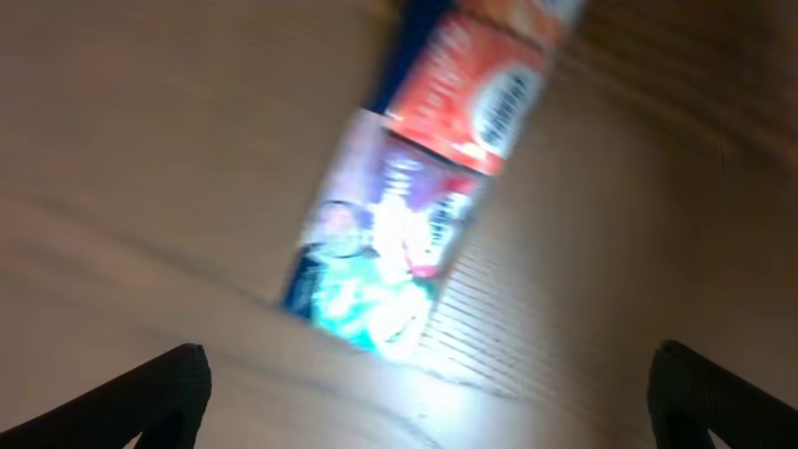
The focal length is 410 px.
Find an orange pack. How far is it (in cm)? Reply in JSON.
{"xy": [471, 86], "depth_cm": 15.5}
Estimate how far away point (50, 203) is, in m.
0.263
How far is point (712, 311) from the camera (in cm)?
22.7
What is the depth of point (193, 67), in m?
0.229
